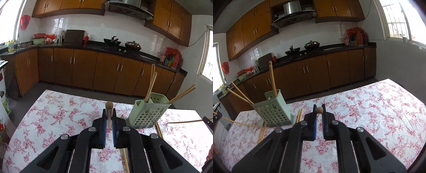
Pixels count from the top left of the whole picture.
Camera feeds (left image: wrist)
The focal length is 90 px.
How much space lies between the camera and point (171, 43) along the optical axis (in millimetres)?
1595

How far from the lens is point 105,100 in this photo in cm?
147.0

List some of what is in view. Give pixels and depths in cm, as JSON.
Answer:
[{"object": "floral tablecloth", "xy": [54, 110], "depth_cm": 30.6}]

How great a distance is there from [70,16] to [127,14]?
3.899 feet

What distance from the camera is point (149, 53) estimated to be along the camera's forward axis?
5.789 feet

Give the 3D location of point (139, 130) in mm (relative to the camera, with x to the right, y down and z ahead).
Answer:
(130, 174, 309)

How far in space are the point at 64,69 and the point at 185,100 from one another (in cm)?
244.6

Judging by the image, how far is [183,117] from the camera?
0.41m

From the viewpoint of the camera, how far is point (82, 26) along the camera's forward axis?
1.50 metres

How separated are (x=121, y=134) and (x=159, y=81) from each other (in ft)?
5.64

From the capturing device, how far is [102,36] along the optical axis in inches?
63.89

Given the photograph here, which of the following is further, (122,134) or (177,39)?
(177,39)

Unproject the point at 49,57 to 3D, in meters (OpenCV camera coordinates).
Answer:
(-0.965, -0.503, 1.241)

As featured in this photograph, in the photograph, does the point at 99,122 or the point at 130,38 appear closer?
the point at 99,122

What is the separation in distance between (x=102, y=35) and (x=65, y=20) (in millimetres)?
924

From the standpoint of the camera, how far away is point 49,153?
1.59 inches

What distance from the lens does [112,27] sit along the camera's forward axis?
153.0 cm

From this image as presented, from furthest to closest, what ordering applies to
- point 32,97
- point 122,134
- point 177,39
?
point 177,39 > point 32,97 > point 122,134
